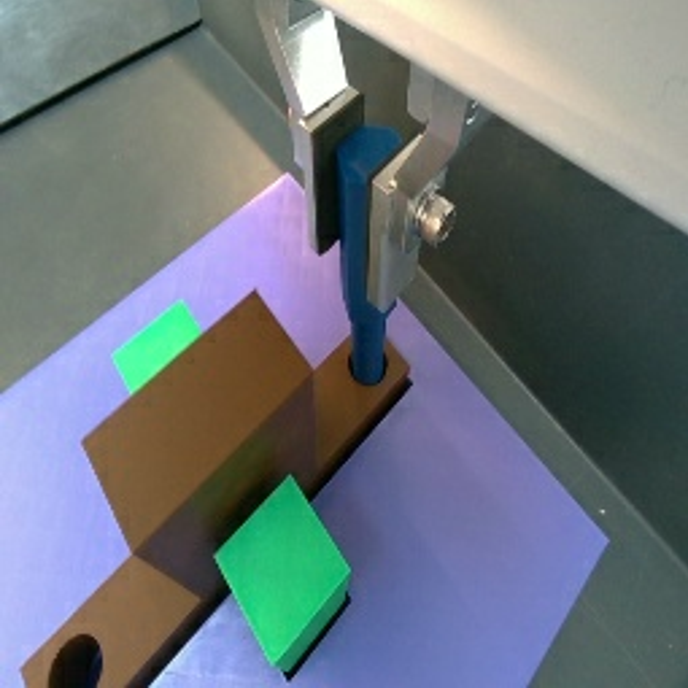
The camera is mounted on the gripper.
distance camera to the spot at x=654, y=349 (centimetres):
21.7
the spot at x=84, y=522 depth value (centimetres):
18.2
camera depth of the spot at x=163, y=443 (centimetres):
11.5
